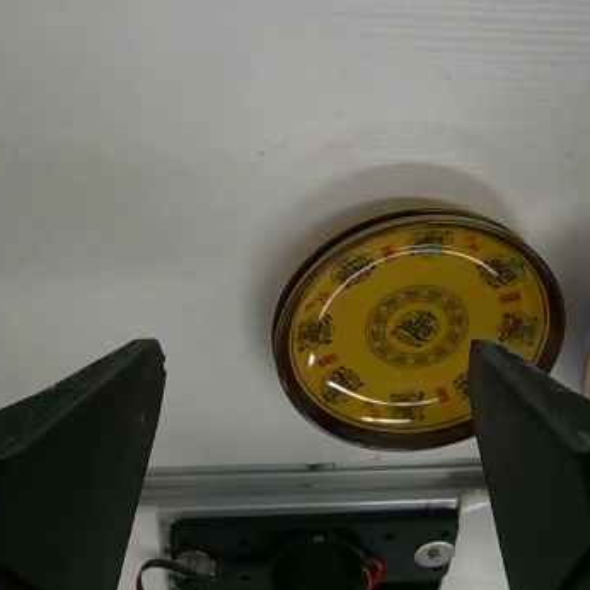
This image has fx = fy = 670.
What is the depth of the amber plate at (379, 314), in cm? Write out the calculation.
Actual size: about 14.7 cm
Edges: (306, 417), (517, 239)
Size in pixels = sqrt((517 - 306)^2 + (417 - 239)^2) = 276 px
Distance = focal length * actual size / size in pixels = 670 * 14.7 / 276 = 35.7 cm
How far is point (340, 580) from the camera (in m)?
0.42
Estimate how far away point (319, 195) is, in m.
0.32
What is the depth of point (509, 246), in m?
0.32
